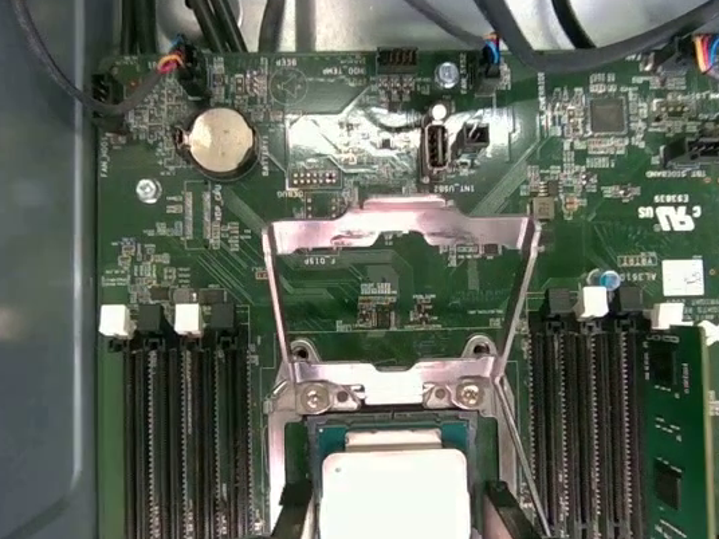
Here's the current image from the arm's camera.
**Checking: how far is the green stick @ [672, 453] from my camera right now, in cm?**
14.4 cm

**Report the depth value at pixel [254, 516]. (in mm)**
159 mm

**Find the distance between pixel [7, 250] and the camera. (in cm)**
12.8 cm

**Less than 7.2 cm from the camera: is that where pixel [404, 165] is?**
No

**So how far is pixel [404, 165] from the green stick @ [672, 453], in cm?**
11.4 cm

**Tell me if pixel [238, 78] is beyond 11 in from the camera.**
No

